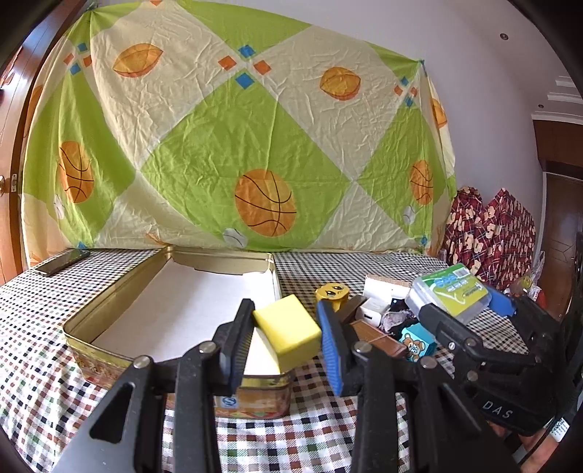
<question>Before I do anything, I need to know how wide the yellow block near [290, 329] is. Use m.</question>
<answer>About 0.023 m across.</answer>
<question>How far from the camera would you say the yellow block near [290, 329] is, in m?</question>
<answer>Close to 0.099 m.</answer>
